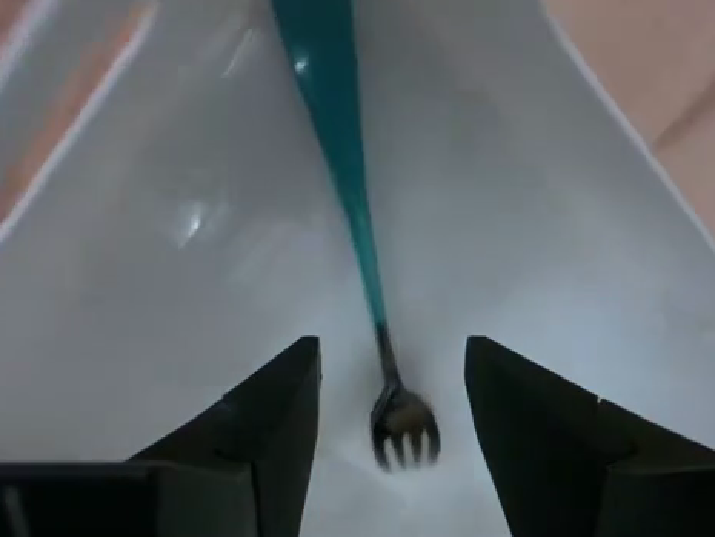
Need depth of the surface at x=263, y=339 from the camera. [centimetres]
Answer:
16.4 cm
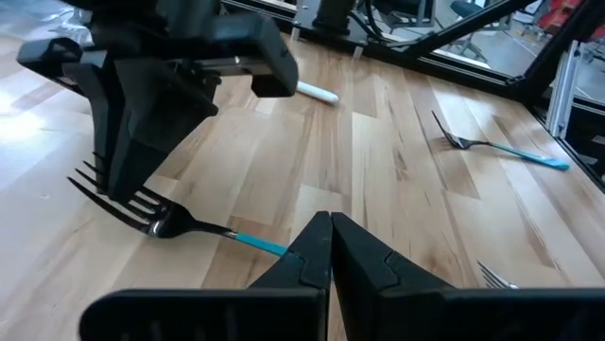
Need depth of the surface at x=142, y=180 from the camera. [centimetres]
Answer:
17.8 cm
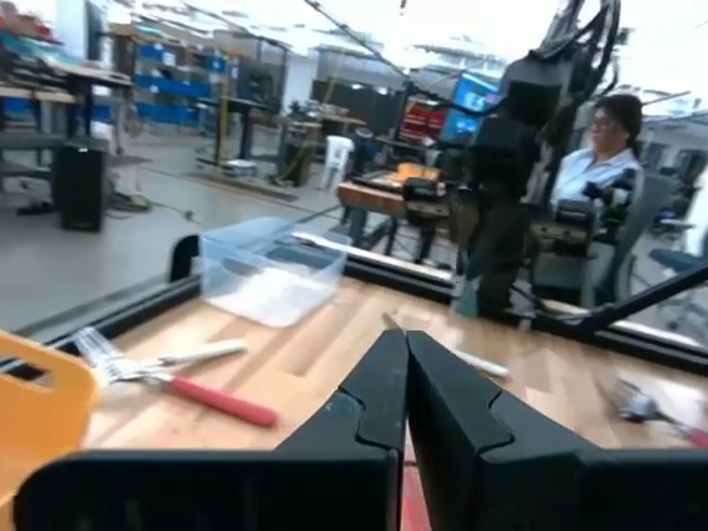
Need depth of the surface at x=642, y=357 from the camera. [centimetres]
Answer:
68.8 cm
